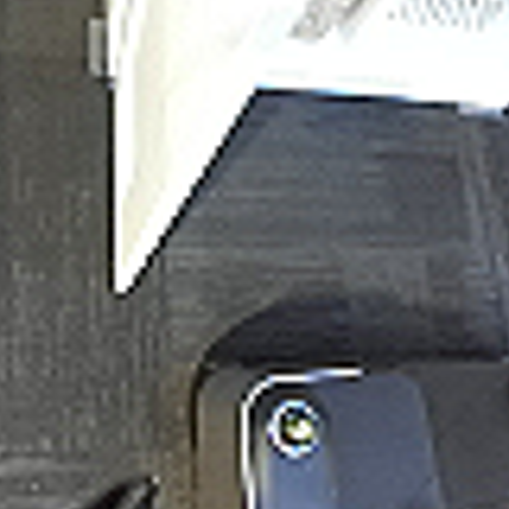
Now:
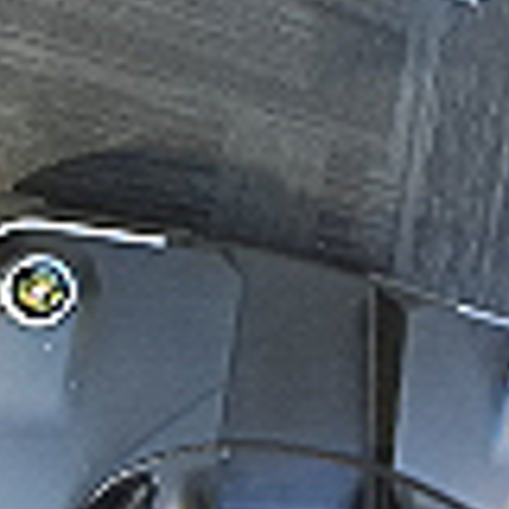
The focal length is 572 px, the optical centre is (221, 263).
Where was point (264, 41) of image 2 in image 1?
[352, 194]
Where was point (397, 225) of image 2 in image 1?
[501, 309]
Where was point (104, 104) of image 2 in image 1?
[253, 277]
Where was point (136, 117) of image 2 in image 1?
[277, 279]
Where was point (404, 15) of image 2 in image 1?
[450, 144]
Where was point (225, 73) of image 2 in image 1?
[332, 228]
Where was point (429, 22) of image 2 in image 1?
[471, 142]
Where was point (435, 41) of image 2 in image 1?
[481, 155]
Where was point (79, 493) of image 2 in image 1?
out of view
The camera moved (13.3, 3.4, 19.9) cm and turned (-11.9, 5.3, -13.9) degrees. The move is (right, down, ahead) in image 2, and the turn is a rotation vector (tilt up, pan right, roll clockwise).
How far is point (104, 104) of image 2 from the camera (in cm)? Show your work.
Match in image 1: (253, 277)
Lens distortion: small
With the camera's turn undone = (253, 277) rotated by (11.9, -5.3, 13.9) degrees = (211, 159)
Shift in x = 211 − 104 = 107 px
Pixels from centre = 211 − 221 = -10 px
Depth = (focal length × move right − pixels from centre × move ahead) ÷ shift = (572 × 13.3 − (-10) × 19.9) ÷ 107 = (7607.6 − (-199)) ÷ 107 = 7806.6 ÷ 107 = 73.0 cm
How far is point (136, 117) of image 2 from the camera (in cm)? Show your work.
Match in image 1: (277, 279)
Lens distortion: small
With the camera's turn undone = (277, 279) rotated by (11.9, -5.3, 13.9) degrees = (234, 167)
Shift in x = 234 − 136 = 98 px
Pixels from centre = 234 − 221 = 13 px
Depth = (focal length × move right − pixels from centre × move ahead) ÷ shift = (572 × 13.3 − 13 × 19.9) ÷ 98 = (7607.6 − 258.7) ÷ 98 = 7348.9 ÷ 98 = 75.0 cm
